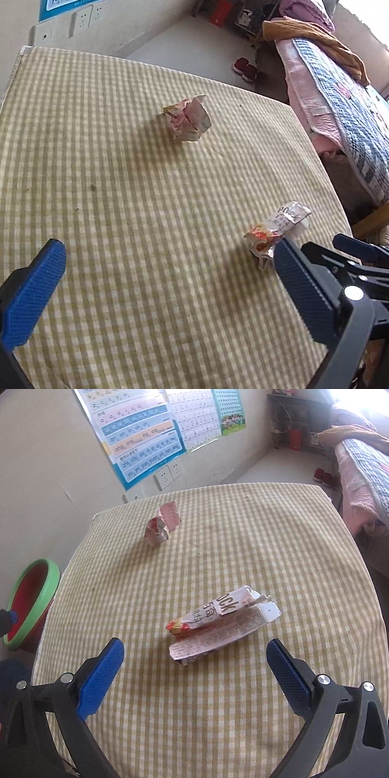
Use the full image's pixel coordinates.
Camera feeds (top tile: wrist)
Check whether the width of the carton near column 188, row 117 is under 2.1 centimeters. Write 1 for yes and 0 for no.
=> 0
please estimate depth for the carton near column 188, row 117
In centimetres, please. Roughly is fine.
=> About 31 centimeters
